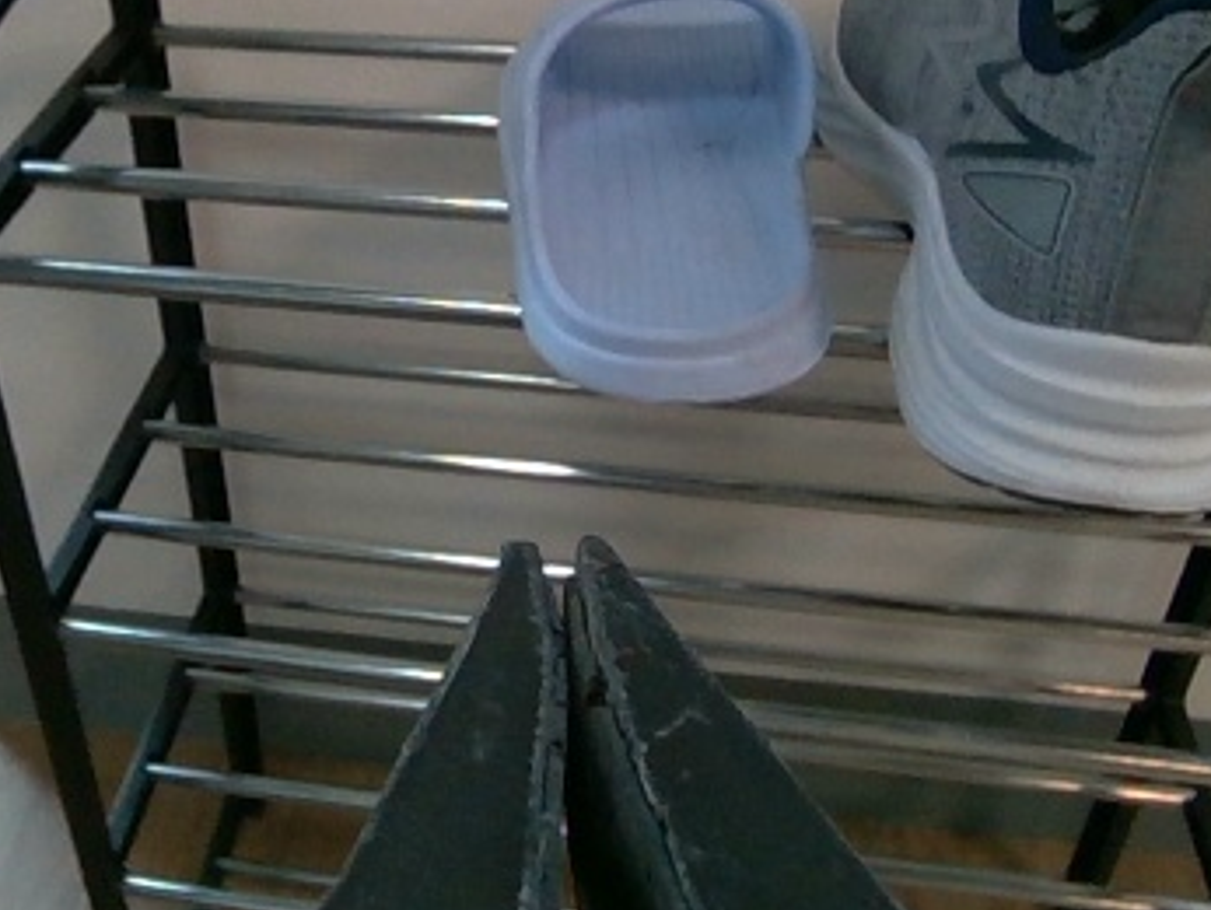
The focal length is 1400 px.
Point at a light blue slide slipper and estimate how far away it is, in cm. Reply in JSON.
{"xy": [659, 110], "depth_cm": 47.0}
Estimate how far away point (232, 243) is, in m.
0.66
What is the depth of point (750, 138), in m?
0.45
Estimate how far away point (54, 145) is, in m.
0.50
